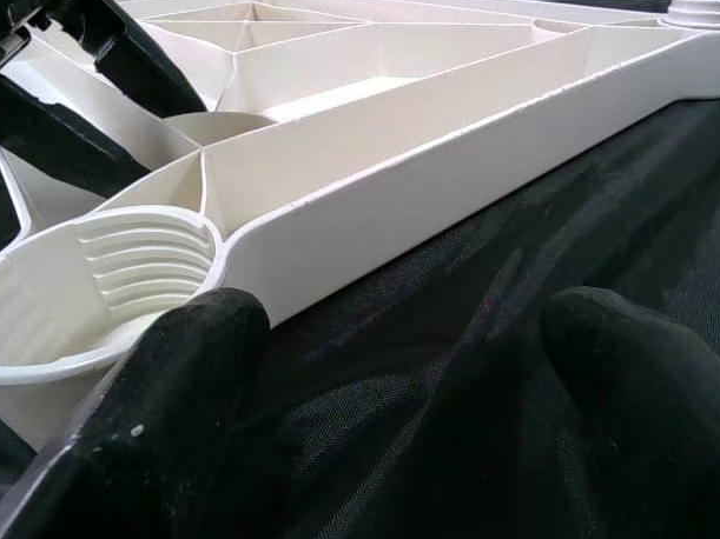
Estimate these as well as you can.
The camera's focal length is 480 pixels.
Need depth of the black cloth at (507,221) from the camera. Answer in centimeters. Somewhere near 17.5 centimeters.
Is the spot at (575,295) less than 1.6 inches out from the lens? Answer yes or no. no
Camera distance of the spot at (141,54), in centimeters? The spot at (141,54) sits about 20.0 centimeters away.
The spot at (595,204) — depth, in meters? 0.178 meters from the camera.
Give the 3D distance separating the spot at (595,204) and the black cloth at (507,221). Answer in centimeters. Close to 3.6 centimeters.
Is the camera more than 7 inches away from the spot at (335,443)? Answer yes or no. no
